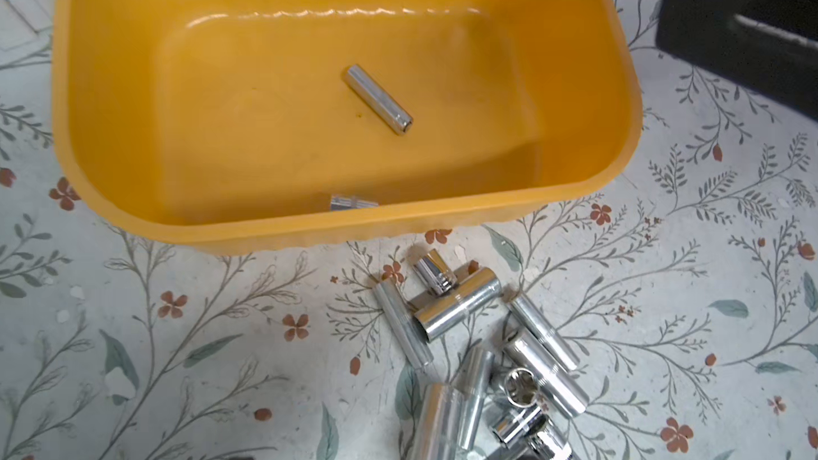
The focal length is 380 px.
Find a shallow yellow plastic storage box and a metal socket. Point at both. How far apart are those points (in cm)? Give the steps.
Shallow yellow plastic storage box: at (214, 127), depth ~ 20.7 cm
Metal socket: at (449, 309), depth ~ 19.4 cm
Difference in the image plane ~ 15.7 cm
Depth difference = 20.7 - 19.4 = 1.3 cm
Distance = sqrt(difference in the image plane**2 + depth difference**2) = sqrt(15.7**2 + 1.3**2) = 15.8 cm
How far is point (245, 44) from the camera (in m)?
0.218
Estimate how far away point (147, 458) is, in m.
0.173
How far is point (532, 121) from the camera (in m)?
0.234
